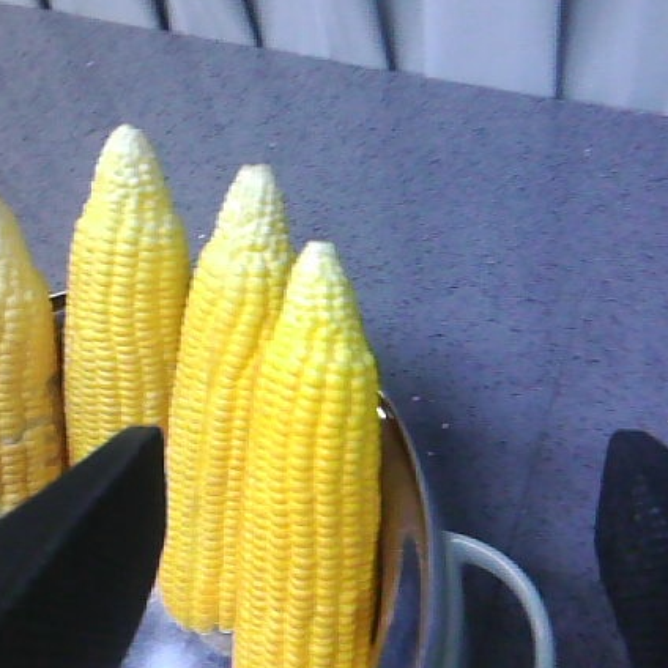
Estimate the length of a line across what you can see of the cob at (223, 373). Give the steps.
Physical size: about 18.0 cm
Edge pixels: (183, 625), (257, 166)
Size in pixels = sqrt((257 - 183)^2 + (625 - 166)^2) = 465 px
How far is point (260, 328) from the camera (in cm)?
27.0
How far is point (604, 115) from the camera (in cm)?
56.1
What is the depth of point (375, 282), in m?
0.49
